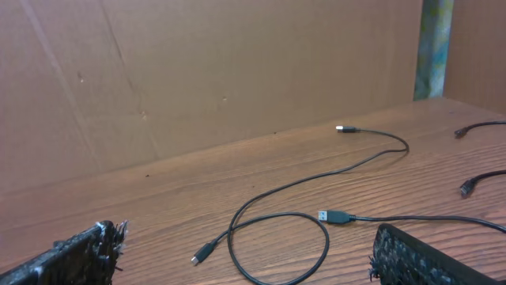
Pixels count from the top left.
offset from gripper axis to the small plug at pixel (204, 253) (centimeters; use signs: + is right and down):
-6.1, 19.8
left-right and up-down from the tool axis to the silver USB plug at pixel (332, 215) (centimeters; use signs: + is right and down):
10.8, 16.1
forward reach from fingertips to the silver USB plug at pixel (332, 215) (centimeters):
19.9
